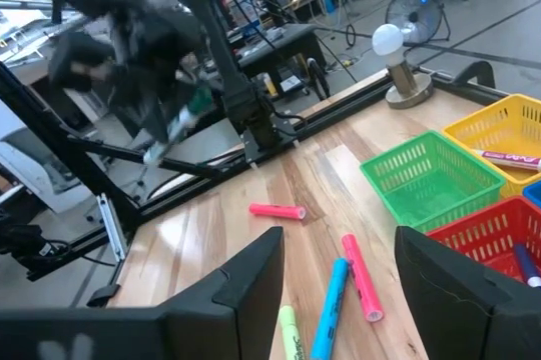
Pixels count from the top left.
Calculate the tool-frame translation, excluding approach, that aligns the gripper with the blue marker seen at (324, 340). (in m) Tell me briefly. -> Move the gripper 0.004 m right and 0.197 m down.
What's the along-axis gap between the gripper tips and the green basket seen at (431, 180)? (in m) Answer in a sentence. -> The along-axis distance from the fingertips to the green basket seen at (431, 180) works out to 0.324 m.
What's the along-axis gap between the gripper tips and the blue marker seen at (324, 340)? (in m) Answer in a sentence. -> The along-axis distance from the fingertips to the blue marker seen at (324, 340) works out to 0.142 m.
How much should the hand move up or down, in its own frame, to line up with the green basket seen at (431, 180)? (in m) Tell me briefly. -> Move 0.100 m down.
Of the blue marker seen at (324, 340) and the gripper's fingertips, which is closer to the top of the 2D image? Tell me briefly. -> The gripper's fingertips are closer to the top edge than the blue marker seen at (324, 340).
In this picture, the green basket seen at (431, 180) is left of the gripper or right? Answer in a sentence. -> The lateral correction needed for the green basket seen at (431, 180) is to the right.
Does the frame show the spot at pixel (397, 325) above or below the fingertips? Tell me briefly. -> In the frame, the spot at pixel (397, 325) is below the fingertips.
